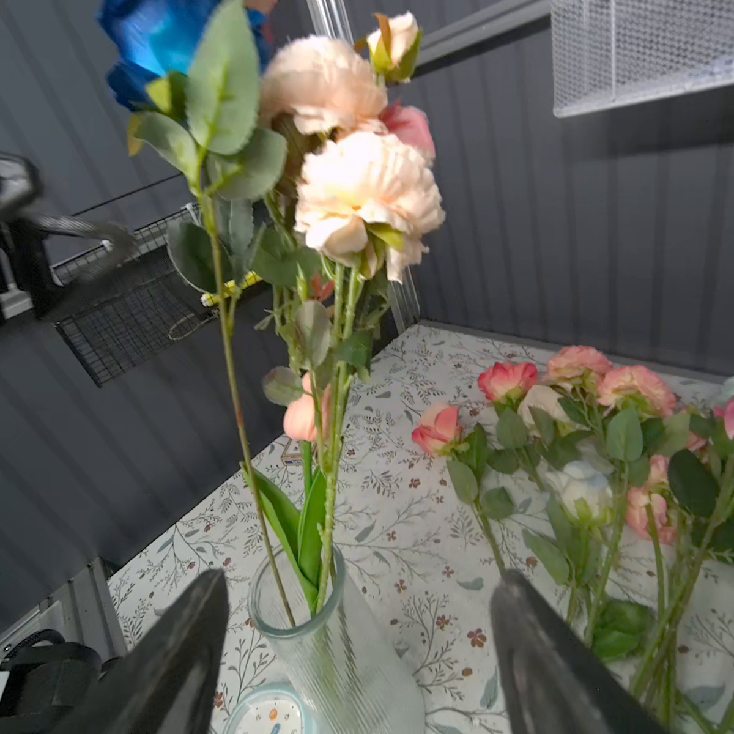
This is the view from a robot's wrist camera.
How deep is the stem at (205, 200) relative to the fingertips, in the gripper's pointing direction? Around 12.6 centimetres to go.
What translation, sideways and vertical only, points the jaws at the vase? Shift 0.7 centimetres left and 21.1 centimetres down.
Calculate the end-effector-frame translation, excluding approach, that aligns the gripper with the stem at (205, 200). Translate 6.5 centimetres left and 6.4 centimetres up.
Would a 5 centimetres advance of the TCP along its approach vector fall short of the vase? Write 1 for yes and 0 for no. 1
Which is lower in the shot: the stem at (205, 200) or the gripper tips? In the shot, the gripper tips appear lower than the stem at (205, 200).
